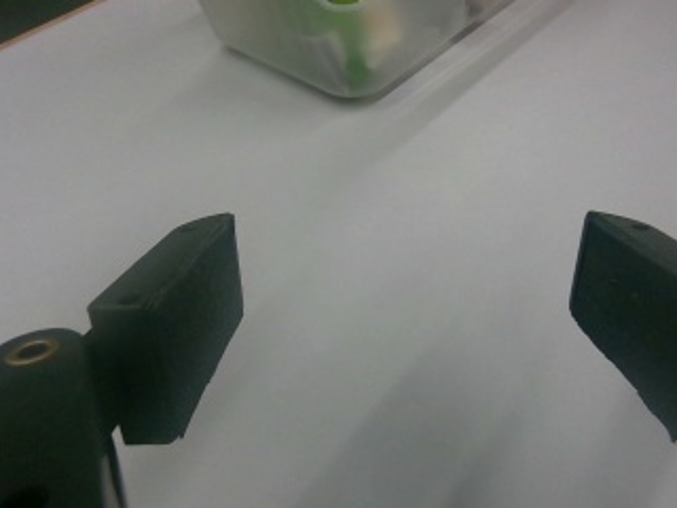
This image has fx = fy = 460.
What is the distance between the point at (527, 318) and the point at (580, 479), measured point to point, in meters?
0.049

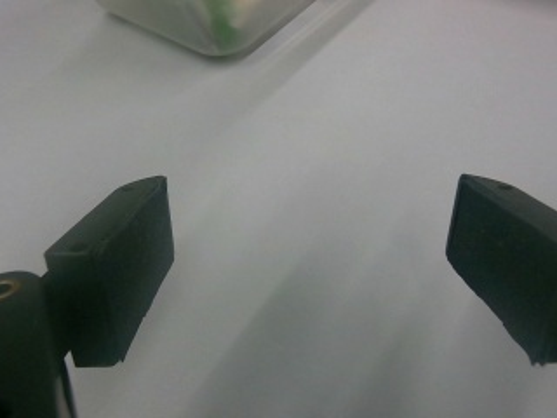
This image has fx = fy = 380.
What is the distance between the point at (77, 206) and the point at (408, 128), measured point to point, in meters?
0.149

